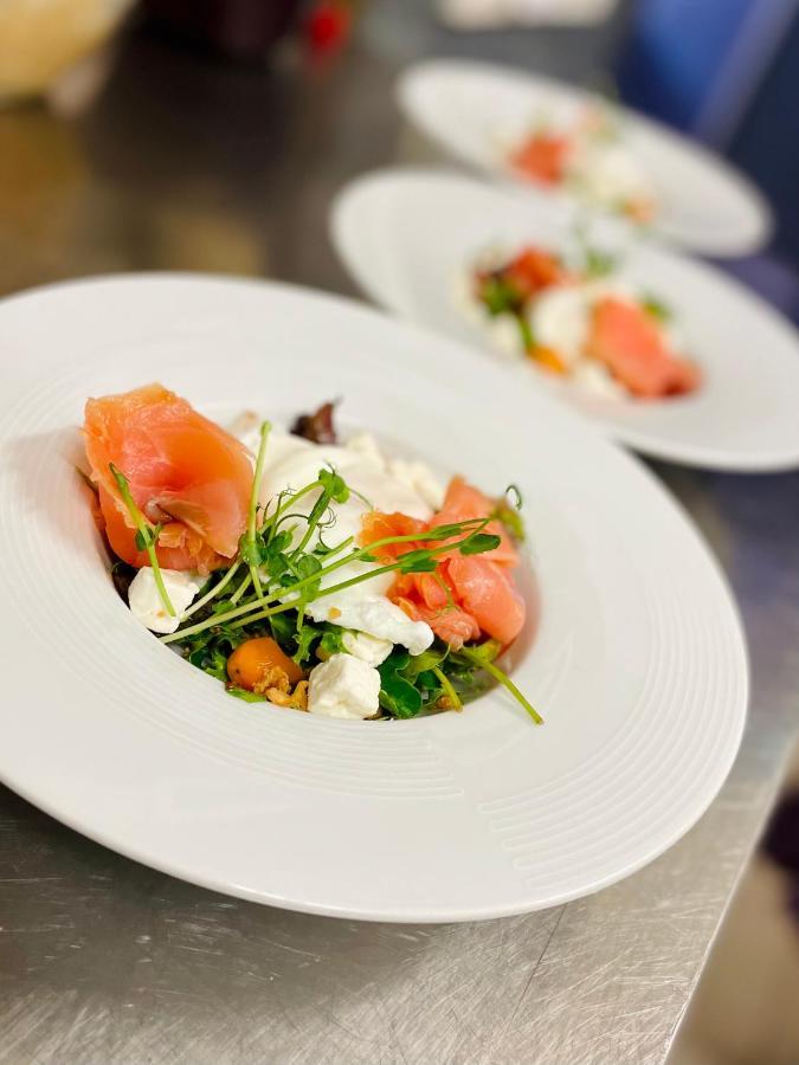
Q1. I'd like to know the width of the smoked salmon slice @ 168,477. Report lengths in cm. Just the number.
A1. 4.7

Q2. Which one's further back, the smoked salmon slice @ 168,477 or the large white plate @ 521,98?
A2. large white plate

Q3. Tell me the distance between the camera and the food arrangement in bowl @ 303,559. Report lengths in cm. Just the number.
A3. 50.3

Q4. Please tell me how long the large white plate @ 521,98 is. Report lengths in cm. Just the number.
A4. 26.1

Q5. Length of the food arrangement in bowl @ 303,559 (longest side)? Report lengths in cm. Just the number.
A5. 16.0

